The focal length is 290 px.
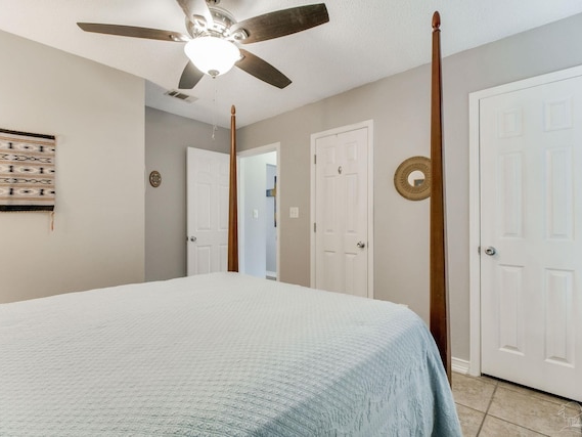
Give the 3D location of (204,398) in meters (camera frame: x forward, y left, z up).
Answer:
(0.60, 0.18, -0.37)

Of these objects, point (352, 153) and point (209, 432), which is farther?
point (352, 153)

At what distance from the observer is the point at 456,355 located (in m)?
2.29

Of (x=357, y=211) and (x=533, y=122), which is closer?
(x=533, y=122)

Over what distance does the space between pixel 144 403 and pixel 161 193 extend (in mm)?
3187

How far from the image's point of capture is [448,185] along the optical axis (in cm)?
231

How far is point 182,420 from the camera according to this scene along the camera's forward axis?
542mm

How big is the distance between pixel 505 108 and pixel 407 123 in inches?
27.6

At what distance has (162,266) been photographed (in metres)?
3.40

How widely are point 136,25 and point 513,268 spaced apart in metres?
3.08

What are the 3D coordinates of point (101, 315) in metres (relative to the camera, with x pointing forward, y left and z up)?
(1.07, 0.70, -0.36)

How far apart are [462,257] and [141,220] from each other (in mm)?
2767

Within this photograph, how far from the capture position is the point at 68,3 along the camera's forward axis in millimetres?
1740

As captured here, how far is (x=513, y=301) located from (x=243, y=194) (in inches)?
139

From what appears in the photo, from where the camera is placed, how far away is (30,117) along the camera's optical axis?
2106 millimetres

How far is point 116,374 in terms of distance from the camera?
2.22 feet

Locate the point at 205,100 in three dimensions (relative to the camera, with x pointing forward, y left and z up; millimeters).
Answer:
(3202, 954, 1302)

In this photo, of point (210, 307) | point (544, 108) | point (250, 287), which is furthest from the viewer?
point (544, 108)

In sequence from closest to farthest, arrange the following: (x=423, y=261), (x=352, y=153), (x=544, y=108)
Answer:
1. (x=544, y=108)
2. (x=423, y=261)
3. (x=352, y=153)

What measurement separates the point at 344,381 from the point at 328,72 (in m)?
2.52

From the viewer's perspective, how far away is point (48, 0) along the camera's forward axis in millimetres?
1714

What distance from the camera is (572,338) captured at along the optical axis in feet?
6.05

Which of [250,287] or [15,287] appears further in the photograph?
[15,287]
